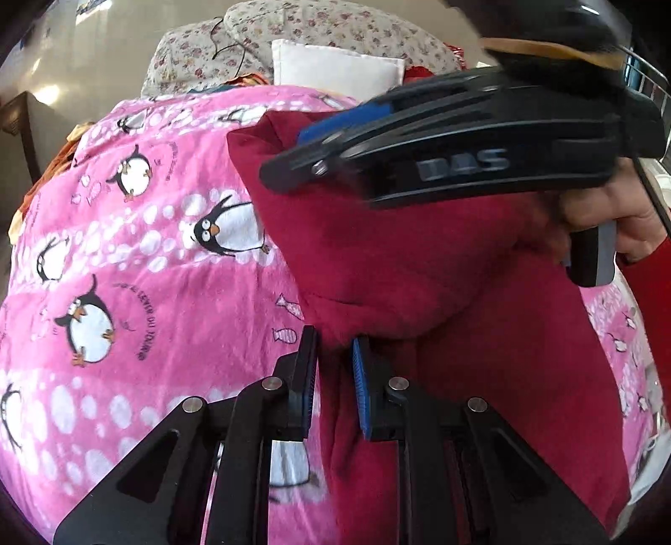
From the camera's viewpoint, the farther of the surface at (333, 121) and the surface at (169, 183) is the surface at (169, 183).
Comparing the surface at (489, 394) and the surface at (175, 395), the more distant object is the surface at (489, 394).
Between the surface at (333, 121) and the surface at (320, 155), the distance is 48 mm.
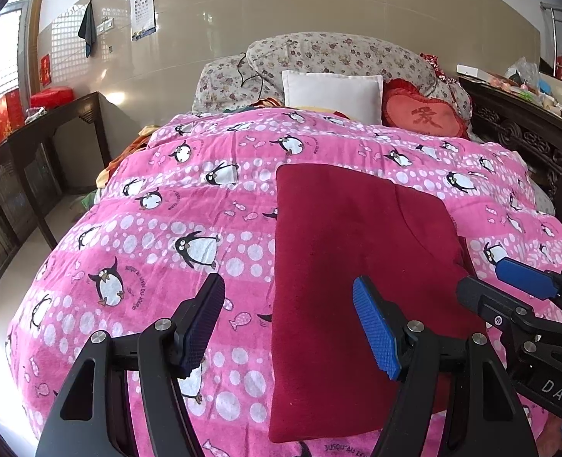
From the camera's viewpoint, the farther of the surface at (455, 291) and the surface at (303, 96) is the surface at (303, 96).
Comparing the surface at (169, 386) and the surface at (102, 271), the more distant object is the surface at (102, 271).
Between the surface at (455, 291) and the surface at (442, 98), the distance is 1133 mm.
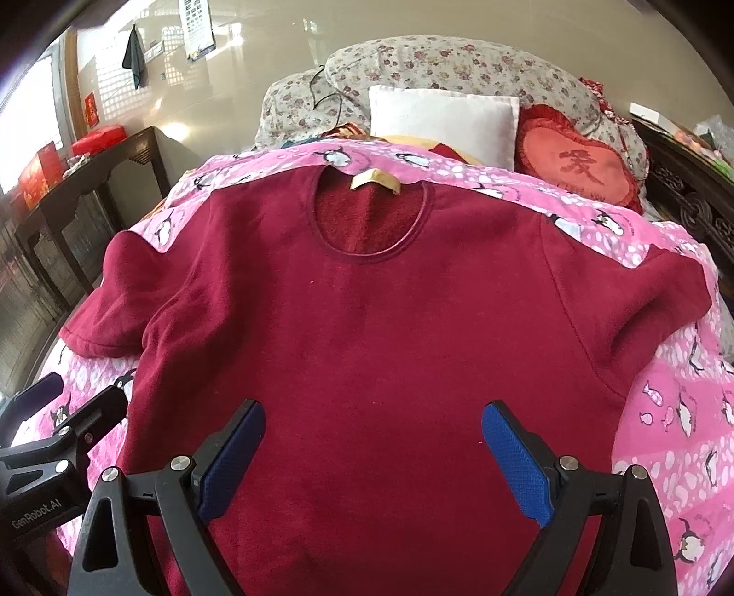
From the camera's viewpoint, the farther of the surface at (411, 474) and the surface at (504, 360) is the surface at (504, 360).
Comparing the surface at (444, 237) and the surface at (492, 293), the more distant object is the surface at (444, 237).
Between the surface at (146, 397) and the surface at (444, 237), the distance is 251 mm.
